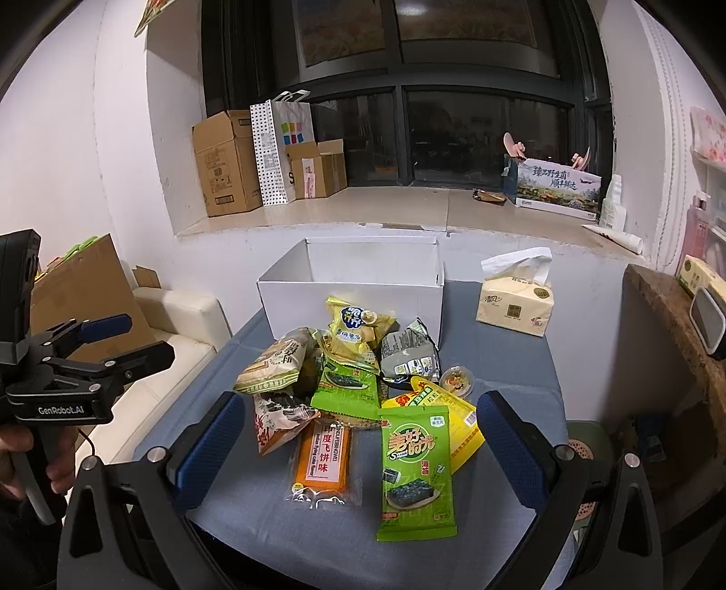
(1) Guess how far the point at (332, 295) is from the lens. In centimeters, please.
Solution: 40.1 centimeters
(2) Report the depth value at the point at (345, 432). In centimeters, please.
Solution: 30.5 centimeters
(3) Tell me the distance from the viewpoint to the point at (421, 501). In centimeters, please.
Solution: 21.8 centimeters
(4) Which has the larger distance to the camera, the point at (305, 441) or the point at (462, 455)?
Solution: The point at (305, 441)
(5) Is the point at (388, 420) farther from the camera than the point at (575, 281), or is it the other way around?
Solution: The point at (575, 281)
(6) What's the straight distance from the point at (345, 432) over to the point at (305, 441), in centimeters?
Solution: 4.8 centimeters
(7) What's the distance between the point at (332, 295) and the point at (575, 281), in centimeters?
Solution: 53.9 centimeters
